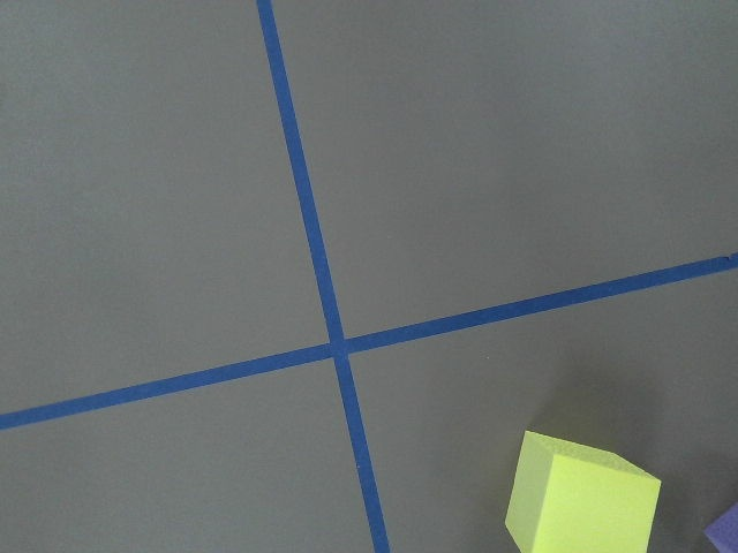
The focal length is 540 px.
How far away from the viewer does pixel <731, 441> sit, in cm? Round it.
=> 35
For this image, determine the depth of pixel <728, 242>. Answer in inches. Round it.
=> 14
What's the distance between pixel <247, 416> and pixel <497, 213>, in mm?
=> 218
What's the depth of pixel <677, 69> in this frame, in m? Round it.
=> 0.37
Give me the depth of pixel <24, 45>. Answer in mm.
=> 376
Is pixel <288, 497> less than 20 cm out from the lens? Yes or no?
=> no
